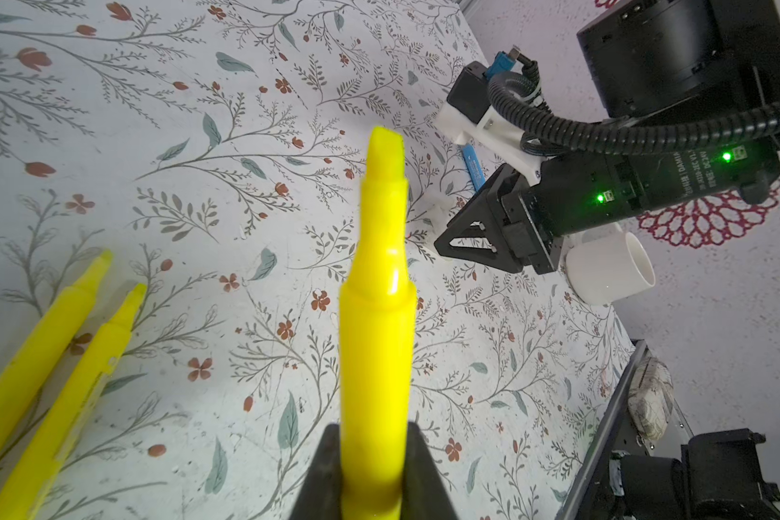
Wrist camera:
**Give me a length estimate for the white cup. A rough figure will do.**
13 centimeters

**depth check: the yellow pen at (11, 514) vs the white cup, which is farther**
the white cup

